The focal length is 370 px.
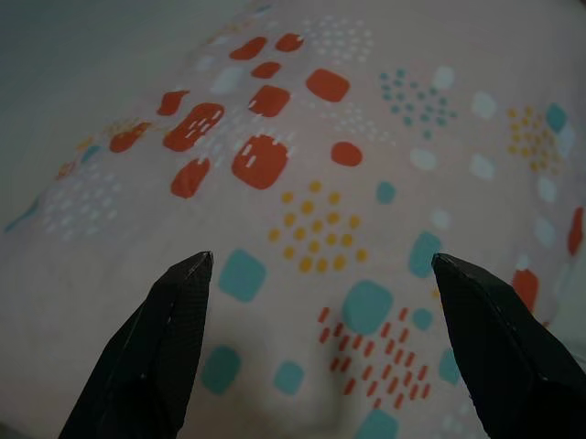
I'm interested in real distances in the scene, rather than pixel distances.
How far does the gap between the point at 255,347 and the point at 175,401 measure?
0.131 m

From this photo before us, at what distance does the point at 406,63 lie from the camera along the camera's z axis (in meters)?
0.292

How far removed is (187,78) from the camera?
306mm

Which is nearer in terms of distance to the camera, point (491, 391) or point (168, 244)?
point (491, 391)

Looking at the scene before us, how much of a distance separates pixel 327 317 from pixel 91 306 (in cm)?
13.5

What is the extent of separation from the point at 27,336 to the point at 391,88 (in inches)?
11.14

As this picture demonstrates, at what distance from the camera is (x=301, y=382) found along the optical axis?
0.199 metres

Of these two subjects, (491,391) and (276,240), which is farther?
(276,240)

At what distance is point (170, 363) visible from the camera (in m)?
0.073

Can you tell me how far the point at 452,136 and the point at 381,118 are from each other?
53 millimetres

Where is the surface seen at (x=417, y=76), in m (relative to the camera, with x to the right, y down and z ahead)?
(0.094, -0.108, 0.286)

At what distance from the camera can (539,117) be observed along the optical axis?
292 mm

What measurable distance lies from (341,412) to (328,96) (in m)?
0.200

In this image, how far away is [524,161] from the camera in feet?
0.879

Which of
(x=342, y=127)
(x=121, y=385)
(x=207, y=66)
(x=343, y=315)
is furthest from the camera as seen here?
(x=207, y=66)

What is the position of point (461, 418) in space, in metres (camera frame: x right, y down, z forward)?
(0.093, 0.113, 0.208)

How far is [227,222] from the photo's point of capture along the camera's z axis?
0.729 feet

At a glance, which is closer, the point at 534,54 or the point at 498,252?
the point at 498,252

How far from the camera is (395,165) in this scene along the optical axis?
243 mm

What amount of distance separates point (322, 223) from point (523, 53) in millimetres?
259

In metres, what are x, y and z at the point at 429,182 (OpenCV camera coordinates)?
(0.088, -0.022, 0.242)

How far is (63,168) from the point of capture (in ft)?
0.969

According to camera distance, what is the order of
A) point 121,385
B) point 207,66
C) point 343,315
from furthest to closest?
1. point 207,66
2. point 343,315
3. point 121,385
